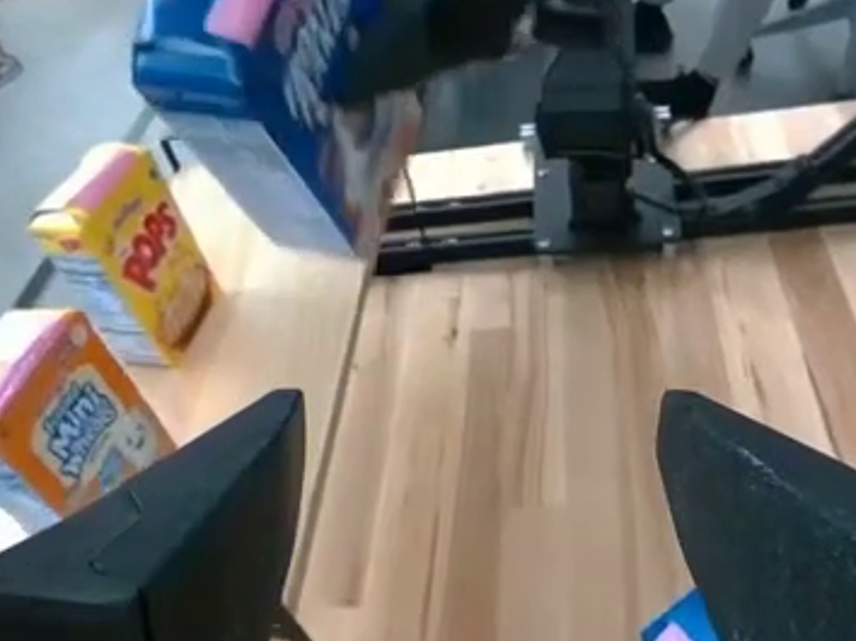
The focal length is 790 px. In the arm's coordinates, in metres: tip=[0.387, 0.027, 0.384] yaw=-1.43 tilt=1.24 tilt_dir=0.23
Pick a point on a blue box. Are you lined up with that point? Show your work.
Blue box: pixel (255, 30)
Going straight down, the gripper lands: below the image
Gap right in the image: about -0.050 m
Gap up in the image: about 0.125 m
Image right, in the arm's axes = (cos(yaw), sin(yaw)) = (cos(-1.43), sin(-1.43)) = (0.140, -0.990)
Image up, in the arm's axes = (-sin(yaw), cos(yaw)) = (0.990, 0.140)
Move = gap right * image right + gap up * image up = -0.050 * (0.140, -0.990) + 0.125 * (0.990, 0.140) = (0.117, 0.067) m
Target = tip + move = (0.387, 0.027) + (0.117, 0.067) = (0.504, 0.094) m
Distance to move = sqrt(0.117^2 + 0.067^2) = 0.135 m
Lined up (within 0.02 m)? 0.135 >= 0.02, so no
